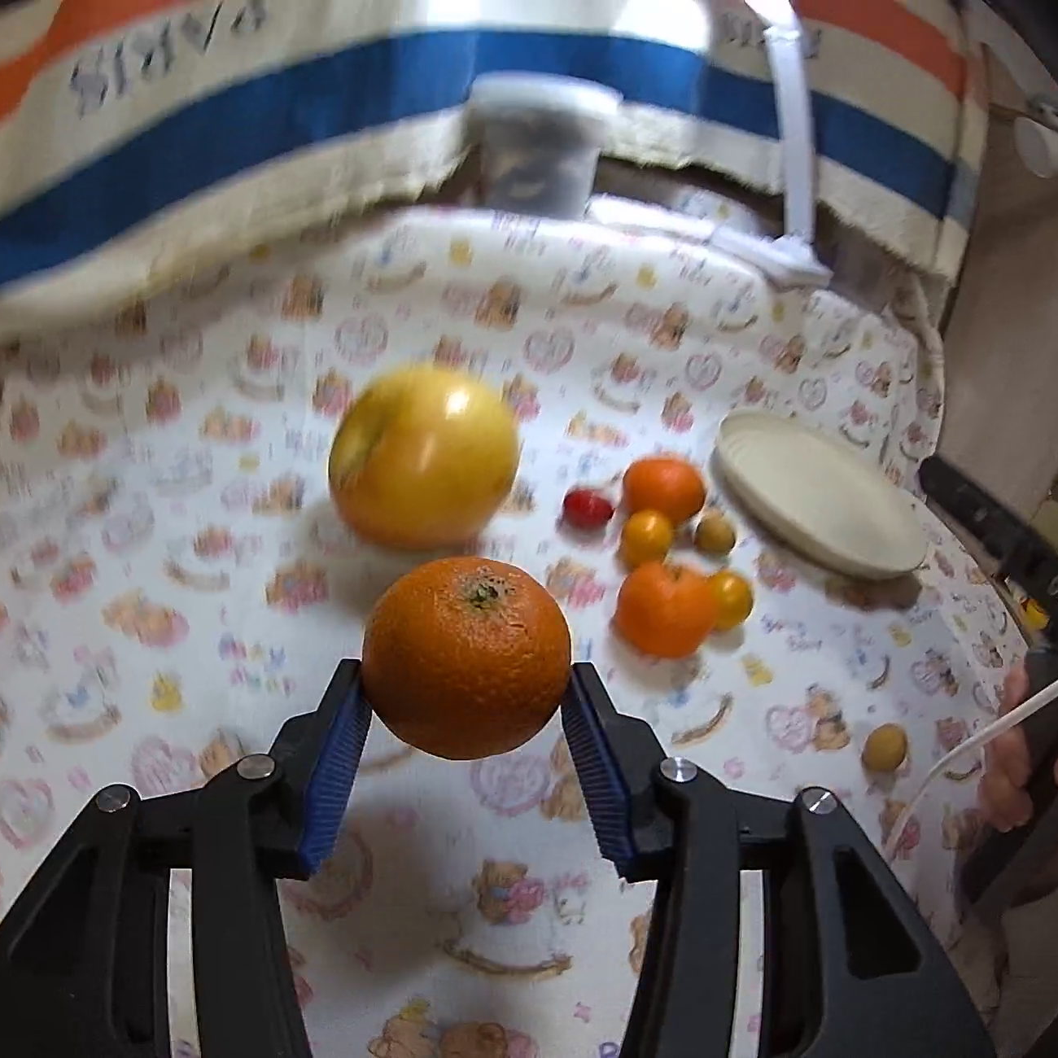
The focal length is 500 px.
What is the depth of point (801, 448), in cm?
35.5
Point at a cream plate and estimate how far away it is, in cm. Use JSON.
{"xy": [823, 497], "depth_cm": 31.4}
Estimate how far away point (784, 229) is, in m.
0.354
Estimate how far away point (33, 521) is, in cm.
25.4
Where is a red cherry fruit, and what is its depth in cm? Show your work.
Pixel: (587, 507)
Opposite edges: (564, 499), (609, 521)
Span in pixels = √((609 − 564)² + (521 − 499)²) = 50 px
Physical span ≈ 2.7 cm
Distance from the camera = focal length × physical span ÷ span in pixels = 500 × 2.7 ÷ 50 = 27.0 cm
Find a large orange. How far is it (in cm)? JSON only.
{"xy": [469, 656], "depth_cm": 9.4}
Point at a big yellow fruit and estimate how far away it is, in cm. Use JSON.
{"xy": [424, 456], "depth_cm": 19.4}
